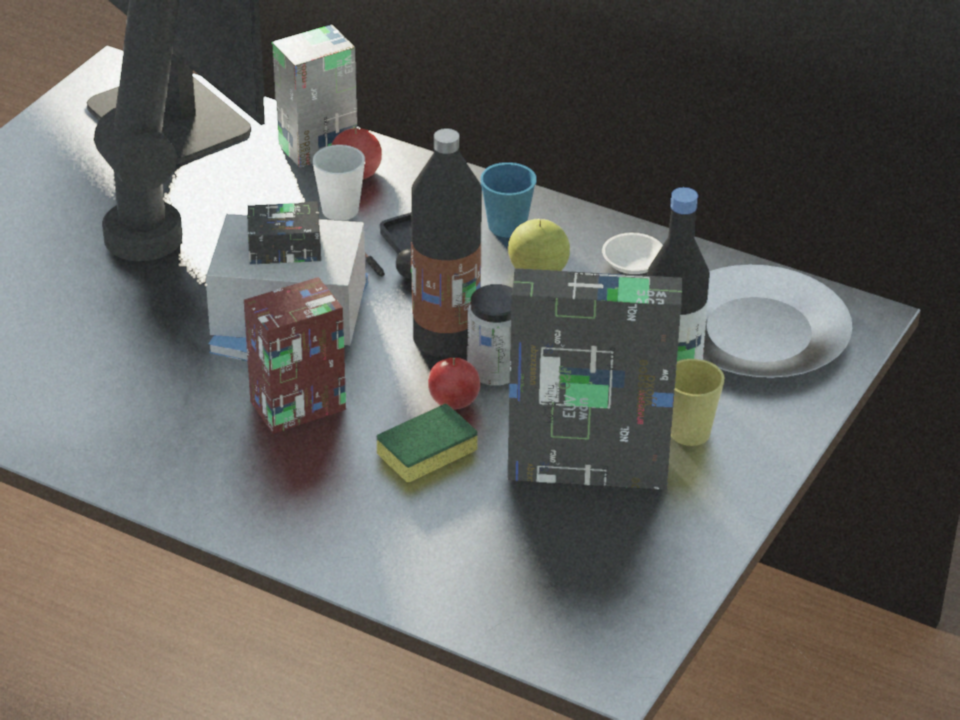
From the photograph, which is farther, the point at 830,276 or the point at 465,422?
the point at 830,276

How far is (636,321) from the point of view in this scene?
2.729 meters

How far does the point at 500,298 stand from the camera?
2985 millimetres

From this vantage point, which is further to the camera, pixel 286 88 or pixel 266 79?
pixel 266 79

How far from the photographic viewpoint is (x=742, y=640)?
395.8cm

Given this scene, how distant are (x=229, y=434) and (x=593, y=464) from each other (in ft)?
1.490

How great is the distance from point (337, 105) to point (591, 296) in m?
0.790

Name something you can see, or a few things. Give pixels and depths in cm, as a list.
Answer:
- cup (507, 196): 322.7 cm
- sponge (426, 442): 290.3 cm

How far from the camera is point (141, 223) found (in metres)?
3.216

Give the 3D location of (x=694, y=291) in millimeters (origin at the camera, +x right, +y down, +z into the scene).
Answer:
(258, -82, 2890)

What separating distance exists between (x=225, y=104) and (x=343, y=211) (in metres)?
0.332

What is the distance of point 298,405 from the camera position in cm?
295.1

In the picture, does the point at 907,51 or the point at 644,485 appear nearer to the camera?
the point at 644,485

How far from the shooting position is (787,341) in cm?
310.5

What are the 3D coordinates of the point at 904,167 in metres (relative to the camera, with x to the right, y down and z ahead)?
(0.619, -0.281, 3.498)

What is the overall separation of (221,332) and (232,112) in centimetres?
53.1

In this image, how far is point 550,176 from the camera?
384.8 cm

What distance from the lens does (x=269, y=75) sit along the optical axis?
4033mm
